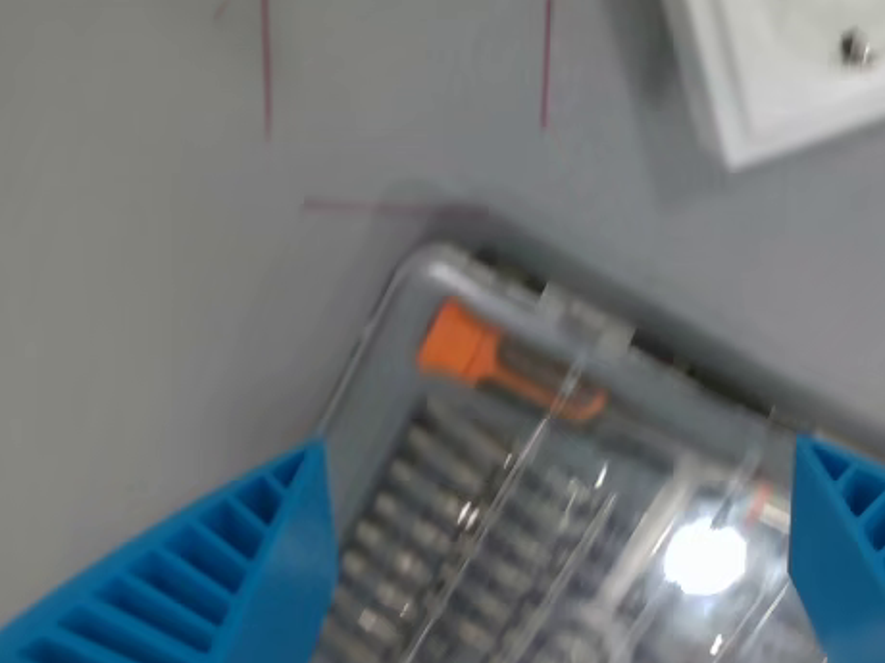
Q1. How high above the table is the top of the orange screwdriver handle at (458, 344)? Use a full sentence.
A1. Measured up from the table, the highest point of the orange screwdriver handle at (458, 344) is at 1.7 cm.

